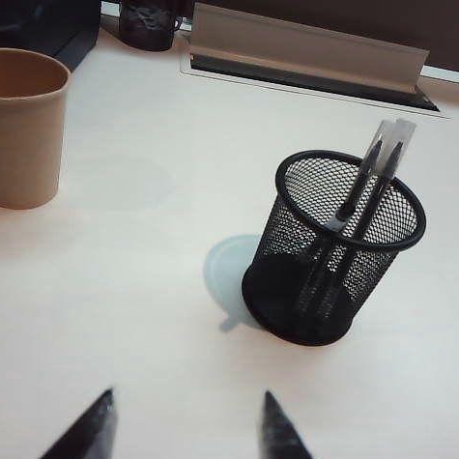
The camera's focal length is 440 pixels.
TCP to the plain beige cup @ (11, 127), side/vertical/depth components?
12.9cm to the left / 0.4cm up / 20.5cm forward

